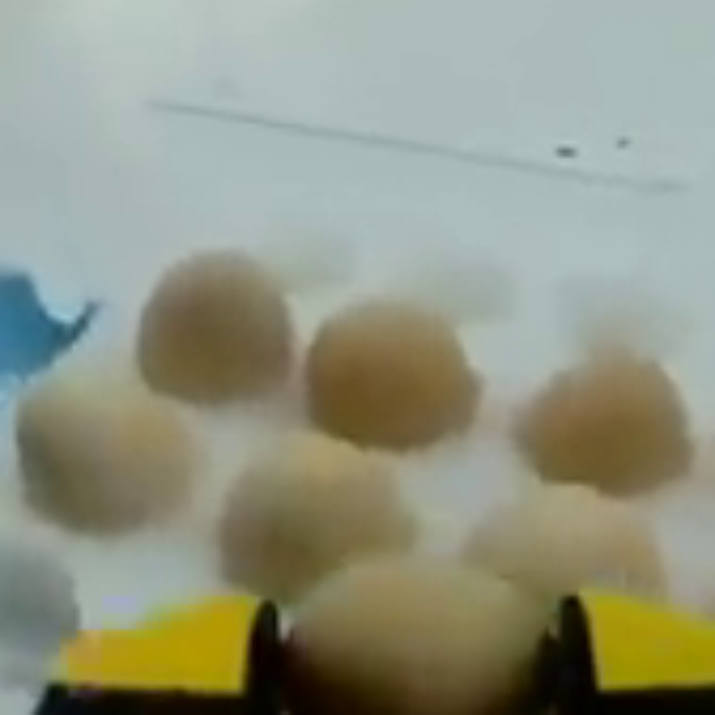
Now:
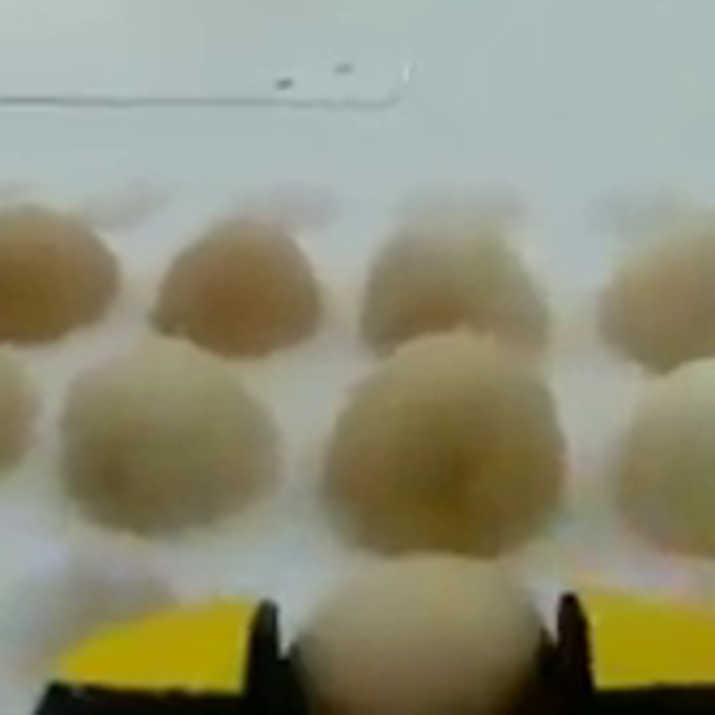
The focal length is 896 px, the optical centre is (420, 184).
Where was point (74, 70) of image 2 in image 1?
[335, 99]
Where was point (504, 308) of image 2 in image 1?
out of view
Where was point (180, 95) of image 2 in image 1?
[455, 148]
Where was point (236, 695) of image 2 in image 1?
on the gripper
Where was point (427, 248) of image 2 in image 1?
out of view
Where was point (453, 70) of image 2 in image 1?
out of view
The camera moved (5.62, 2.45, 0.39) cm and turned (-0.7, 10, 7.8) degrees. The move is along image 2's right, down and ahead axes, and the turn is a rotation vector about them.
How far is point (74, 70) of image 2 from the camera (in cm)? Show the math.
In image 1: (335, 99)
Lens distortion: too large to triangulate
Estimated depth ≈ 48.0 cm
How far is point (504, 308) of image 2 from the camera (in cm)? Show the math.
In image 1: out of view, so can't triangulate
Estimated depth ≈ 19.0 cm
